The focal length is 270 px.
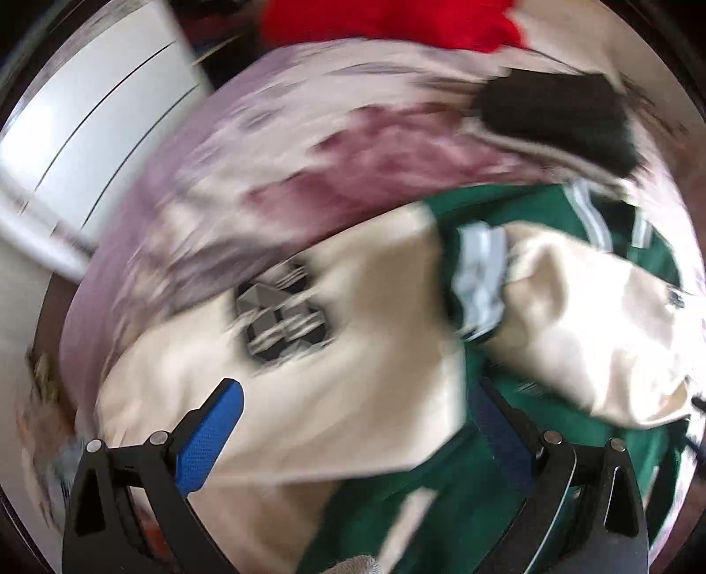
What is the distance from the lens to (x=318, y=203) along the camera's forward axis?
0.298 meters

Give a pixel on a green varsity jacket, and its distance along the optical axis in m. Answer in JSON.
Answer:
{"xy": [441, 499], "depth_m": 0.168}

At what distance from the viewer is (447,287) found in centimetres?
21.8

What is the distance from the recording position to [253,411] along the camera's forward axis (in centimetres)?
21.2

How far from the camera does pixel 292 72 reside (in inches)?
18.16

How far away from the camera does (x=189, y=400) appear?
8.40 inches

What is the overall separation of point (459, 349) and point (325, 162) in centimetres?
27.8

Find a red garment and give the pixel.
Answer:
[388, 22]

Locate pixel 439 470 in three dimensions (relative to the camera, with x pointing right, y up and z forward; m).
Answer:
(0.069, -0.139, 0.177)

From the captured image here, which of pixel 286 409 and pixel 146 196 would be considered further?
pixel 146 196

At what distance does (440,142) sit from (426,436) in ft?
1.159

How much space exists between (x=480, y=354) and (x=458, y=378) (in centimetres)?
3.1

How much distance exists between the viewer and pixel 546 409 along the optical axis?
0.598ft

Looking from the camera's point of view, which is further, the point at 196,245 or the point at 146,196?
the point at 146,196

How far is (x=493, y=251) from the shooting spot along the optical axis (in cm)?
20.4

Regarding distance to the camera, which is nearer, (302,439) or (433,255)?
(302,439)

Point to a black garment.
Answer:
[556,115]

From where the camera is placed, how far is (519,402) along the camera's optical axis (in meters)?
0.189

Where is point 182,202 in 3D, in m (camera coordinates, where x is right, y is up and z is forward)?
(-0.274, 0.153, 0.345)

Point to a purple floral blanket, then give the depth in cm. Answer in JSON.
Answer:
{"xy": [274, 176], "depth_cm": 32.5}

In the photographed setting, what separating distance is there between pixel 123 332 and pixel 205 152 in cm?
34.1
